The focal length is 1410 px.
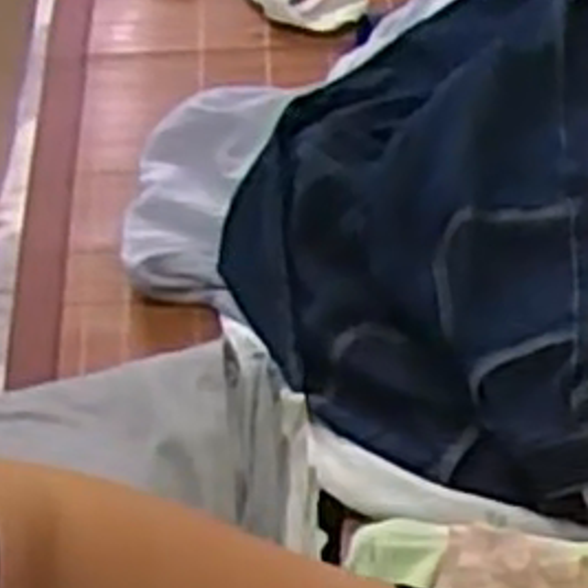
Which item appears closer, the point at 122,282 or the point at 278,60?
the point at 122,282

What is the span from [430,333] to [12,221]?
1.441 ft

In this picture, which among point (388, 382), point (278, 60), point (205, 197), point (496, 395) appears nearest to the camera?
point (496, 395)

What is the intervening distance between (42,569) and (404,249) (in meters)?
0.783

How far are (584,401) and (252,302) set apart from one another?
1.098 feet

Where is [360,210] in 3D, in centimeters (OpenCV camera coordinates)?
(5.6, -7.1, 120.4)

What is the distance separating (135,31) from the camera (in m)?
1.560

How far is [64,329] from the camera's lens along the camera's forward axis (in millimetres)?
1297

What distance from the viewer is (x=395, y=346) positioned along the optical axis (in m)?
1.189

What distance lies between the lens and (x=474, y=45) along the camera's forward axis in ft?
4.259

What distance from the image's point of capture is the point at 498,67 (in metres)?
1.268

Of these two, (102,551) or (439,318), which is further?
(439,318)

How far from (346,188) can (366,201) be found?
2.3cm

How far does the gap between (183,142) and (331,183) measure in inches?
8.26

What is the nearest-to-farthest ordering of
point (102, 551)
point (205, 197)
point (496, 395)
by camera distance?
point (102, 551)
point (496, 395)
point (205, 197)

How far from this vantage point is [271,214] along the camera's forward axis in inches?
49.82

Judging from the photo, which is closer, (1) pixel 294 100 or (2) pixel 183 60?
(1) pixel 294 100

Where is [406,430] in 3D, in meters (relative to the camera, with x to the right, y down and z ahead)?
(0.089, 0.109, 1.123)

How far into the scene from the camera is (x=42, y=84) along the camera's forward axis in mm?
1536

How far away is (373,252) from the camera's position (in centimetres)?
120.7

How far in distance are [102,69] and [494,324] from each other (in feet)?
1.882

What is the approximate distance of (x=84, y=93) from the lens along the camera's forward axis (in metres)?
1.471

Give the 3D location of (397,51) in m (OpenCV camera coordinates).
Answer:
(0.098, -0.229, 1.335)
